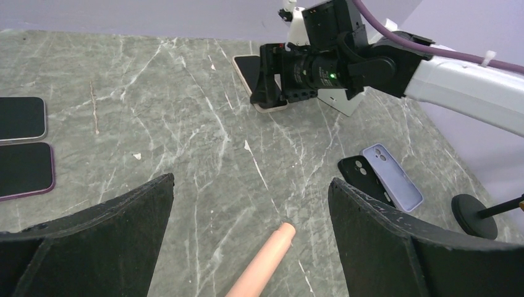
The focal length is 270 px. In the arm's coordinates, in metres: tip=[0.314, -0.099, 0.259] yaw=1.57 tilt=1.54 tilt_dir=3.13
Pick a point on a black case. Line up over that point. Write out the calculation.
Black case: pixel (354, 176)
Spot straight below the gripper: (188, 275)
Error right in the picture: about 0.288 m
Error up in the picture: about 0.203 m
Picture right, in the arm's axes = (cos(yaw), sin(yaw)) = (cos(1.57), sin(1.57)) = (0.001, 1.000)
Picture up, in the arm's axes = (-sin(yaw), cos(yaw)) = (-1.000, 0.001)
Move = error right * picture right + error up * picture up = 0.288 * (0.001, 1.000) + 0.203 * (-1.000, 0.001) = (-0.203, 0.288) m
New position = tip + move = (0.314, -0.099) + (-0.203, 0.288) = (0.111, 0.189) m
Length of the move = sqrt((-0.203)^2 + 0.288^2) = 0.352 m
Lined up before the move (within 0.02 m)? 0.352 >= 0.02, so no
